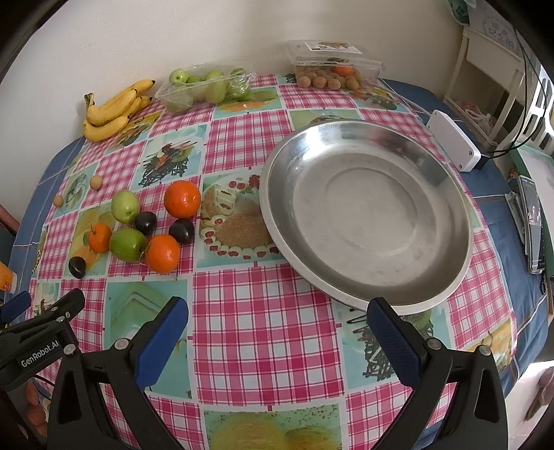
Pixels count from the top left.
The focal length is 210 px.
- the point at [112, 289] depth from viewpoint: 18.5 cm.
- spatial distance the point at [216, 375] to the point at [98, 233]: 20.8 cm.
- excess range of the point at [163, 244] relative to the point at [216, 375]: 2.5 cm.
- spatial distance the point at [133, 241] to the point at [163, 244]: 4.3 cm.
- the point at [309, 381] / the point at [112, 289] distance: 22.6 cm.
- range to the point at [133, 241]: 17.8 cm.
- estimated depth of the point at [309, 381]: 14.1 cm.
